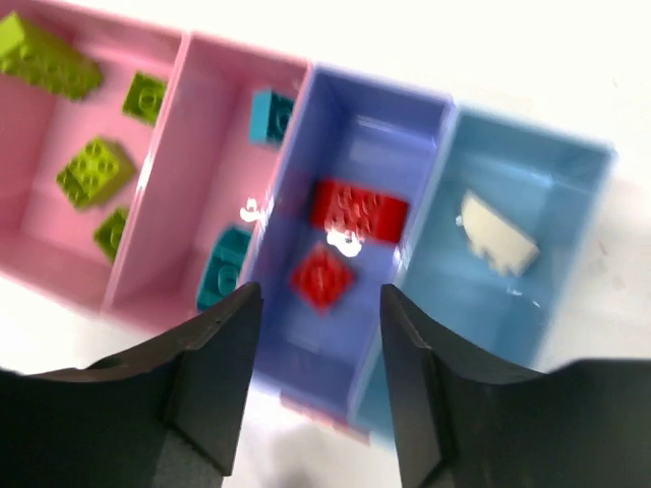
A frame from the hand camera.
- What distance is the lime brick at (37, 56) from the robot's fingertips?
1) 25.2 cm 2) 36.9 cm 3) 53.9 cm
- 1
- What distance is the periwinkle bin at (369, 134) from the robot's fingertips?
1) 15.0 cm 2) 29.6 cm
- 1
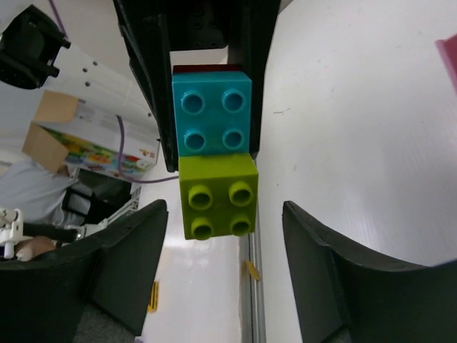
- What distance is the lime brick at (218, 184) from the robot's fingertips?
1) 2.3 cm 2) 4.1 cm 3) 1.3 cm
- 2
